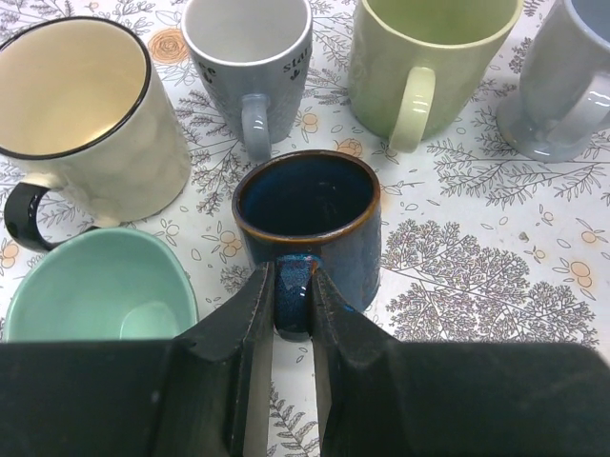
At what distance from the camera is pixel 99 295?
0.203 metres

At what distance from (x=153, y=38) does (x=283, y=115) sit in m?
0.165

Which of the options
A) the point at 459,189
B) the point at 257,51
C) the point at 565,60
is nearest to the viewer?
the point at 565,60

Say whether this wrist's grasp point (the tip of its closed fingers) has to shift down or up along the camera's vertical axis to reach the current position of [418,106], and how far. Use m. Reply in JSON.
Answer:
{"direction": "up", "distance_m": 0.079}

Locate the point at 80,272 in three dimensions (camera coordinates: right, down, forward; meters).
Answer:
(-0.110, 0.021, 0.189)

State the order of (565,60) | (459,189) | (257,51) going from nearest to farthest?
(565,60) → (257,51) → (459,189)

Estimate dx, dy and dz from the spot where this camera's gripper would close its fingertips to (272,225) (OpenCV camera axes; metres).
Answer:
(-0.011, -0.021, 0.035)

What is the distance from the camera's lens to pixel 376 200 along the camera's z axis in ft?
0.488

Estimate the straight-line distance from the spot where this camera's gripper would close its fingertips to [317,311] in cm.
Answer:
5.0

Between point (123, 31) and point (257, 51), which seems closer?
point (123, 31)

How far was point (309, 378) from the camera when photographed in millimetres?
209

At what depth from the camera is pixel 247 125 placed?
0.190 metres

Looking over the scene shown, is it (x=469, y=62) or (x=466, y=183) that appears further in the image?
(x=466, y=183)

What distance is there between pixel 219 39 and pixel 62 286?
0.516 feet

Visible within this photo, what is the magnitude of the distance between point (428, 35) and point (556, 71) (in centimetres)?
9.5

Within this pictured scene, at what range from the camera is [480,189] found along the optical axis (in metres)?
0.251

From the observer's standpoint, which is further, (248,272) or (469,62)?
(248,272)

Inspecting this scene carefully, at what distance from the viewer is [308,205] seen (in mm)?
190

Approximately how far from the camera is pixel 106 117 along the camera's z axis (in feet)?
0.833

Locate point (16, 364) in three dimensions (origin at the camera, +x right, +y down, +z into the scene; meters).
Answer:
(-0.025, 0.012, 0.033)

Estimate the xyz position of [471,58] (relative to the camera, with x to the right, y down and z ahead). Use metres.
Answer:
(0.089, -0.089, 0.189)

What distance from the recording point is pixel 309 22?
189mm

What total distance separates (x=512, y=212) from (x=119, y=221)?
25.4cm

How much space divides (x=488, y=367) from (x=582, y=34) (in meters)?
0.215

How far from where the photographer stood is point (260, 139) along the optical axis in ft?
0.633

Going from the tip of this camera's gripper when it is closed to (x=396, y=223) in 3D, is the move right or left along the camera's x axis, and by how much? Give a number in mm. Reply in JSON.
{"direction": "right", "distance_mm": 65}

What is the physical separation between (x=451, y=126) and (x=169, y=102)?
19.4 centimetres
